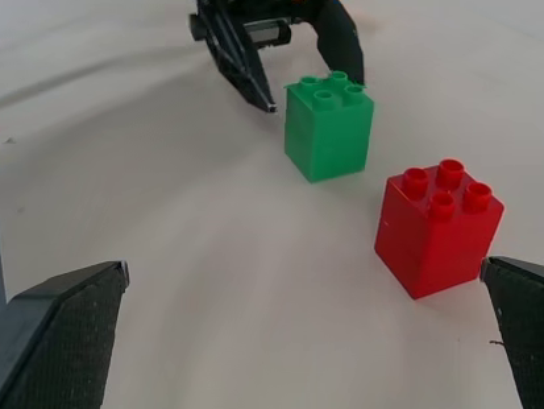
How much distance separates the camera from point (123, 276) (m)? 0.10 m
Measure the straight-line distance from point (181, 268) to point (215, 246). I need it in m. 0.02 m
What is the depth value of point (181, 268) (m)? 0.21 m
